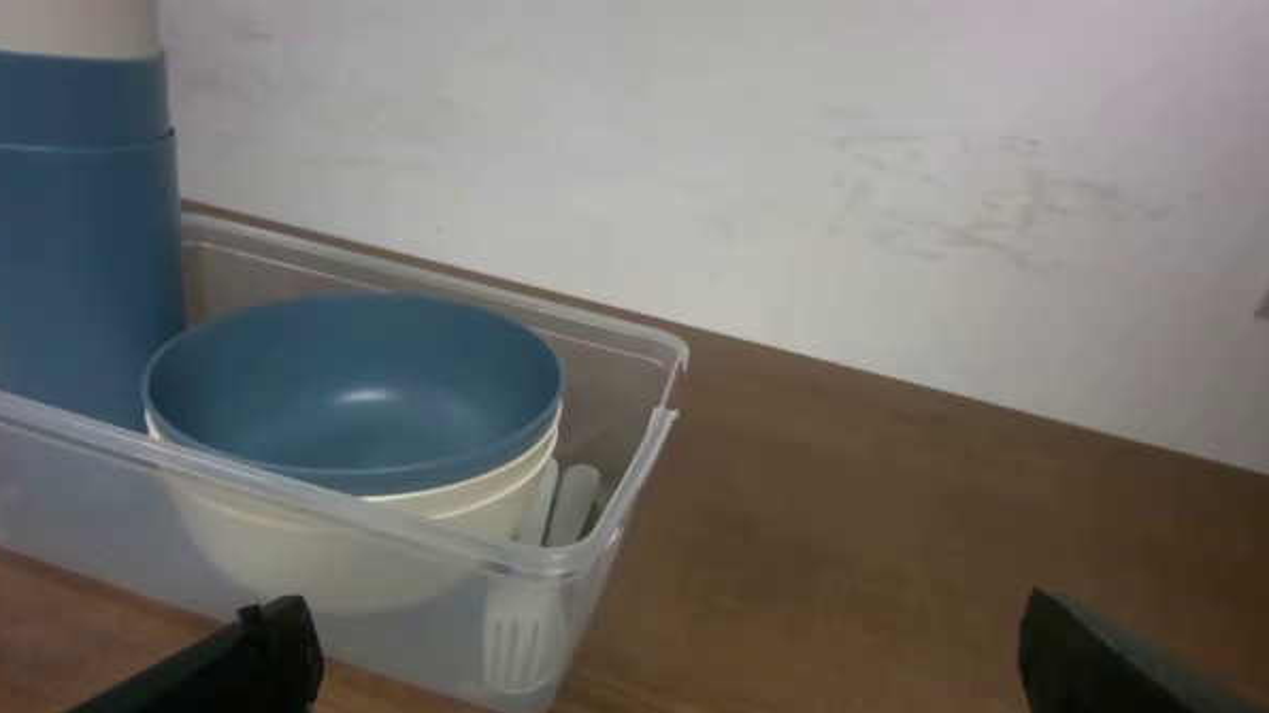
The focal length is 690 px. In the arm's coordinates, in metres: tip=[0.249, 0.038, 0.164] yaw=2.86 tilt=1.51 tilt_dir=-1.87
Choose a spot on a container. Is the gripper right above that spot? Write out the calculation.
Container: pixel (77, 479)
Spot straight below the gripper: below the image
Error right in the image ≈ -0.194 m
Error up in the image ≈ 0.135 m
Image right, in the arm's axes = (cos(yaw), sin(yaw)) = (cos(2.86), sin(2.86)) = (-0.961, 0.278)
Image up, in the arm's axes = (-sin(yaw), cos(yaw)) = (-0.278, -0.961)
Move = error right * image right + error up * image up = -0.194 * (-0.961, 0.278) + 0.135 * (-0.278, -0.961) = (0.149, -0.184) m
Target = tip + move = (0.249, 0.038) + (0.149, -0.184) = (0.398, -0.146) m
Length of the move = sqrt(0.149^2 + (-0.184)^2) = 0.237 m
Lined up (within 0.02 m)? 0.237 >= 0.02, so no
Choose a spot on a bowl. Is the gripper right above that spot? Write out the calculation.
Bowl: pixel (375, 394)
Spot straight below the gripper: below the image
Error right in the image ≈ -0.131 m
Error up in the image ≈ 0.258 m
Image right, in the arm's axes = (cos(yaw), sin(yaw)) = (cos(2.86), sin(2.86)) = (-0.961, 0.278)
Image up, in the arm's axes = (-sin(yaw), cos(yaw)) = (-0.278, -0.961)
Move = error right * image right + error up * image up = -0.131 * (-0.961, 0.278) + 0.258 * (-0.278, -0.961) = (0.054, -0.284) m
Target = tip + move = (0.249, 0.038) + (0.054, -0.284) = (0.303, -0.246) m
Length of the move = sqrt(0.054^2 + (-0.284)^2) = 0.289 m
Lined up (within 0.02 m)? 0.289 >= 0.02, so no
